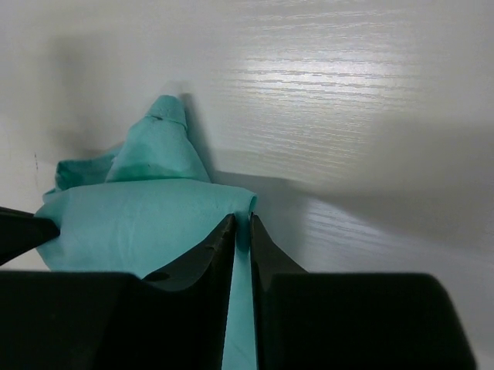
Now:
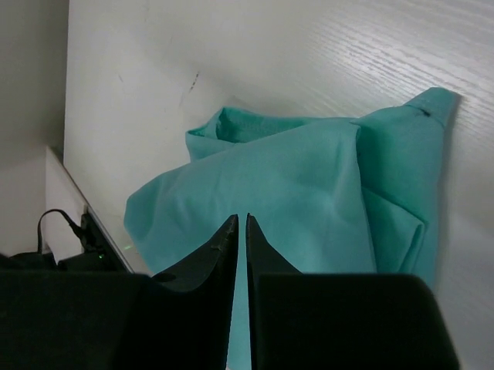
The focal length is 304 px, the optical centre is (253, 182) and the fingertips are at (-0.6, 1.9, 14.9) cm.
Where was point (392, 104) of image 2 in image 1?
[135, 120]
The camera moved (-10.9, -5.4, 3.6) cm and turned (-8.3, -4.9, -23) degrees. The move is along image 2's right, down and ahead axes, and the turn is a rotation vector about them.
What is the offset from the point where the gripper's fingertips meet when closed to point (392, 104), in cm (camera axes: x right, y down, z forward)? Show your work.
Same point in image 1: (135, 120)
Lens distortion: small
Corrected for the turn = (135, 120) rotated by (8.3, 4.9, 23) degrees = (201, 38)
Disparity in x = 201 − 392 = -191 px
Pixels from centre = 201 − 253 = -52 px
Depth = (focal length × move right − pixels from centre × move ahead) ÷ disparity = (304 × (-10.9) − (-52) × 3.6) ÷ (-191) = (-3313.6 − (-187.2)) ÷ (-191) = -3126.4 ÷ (-191) = 16.4 cm
Right of the camera = (x − centre x) × depth ÷ focal length = (392 − 253) × 16.4 ÷ 304 = 7.5 cm
Down from the camera = (y − centre y) × depth ÷ focal length = (104 − 182) × 16.4 ÷ 304 = -4.2 cm
From the fingertips = (right, down, depth) − fingertips = (7.5, -4.2, 16.4) − (-0.6, 1.9, 14.9) = (8.1, -6.1, 1.5) cm
Between the fingers? no
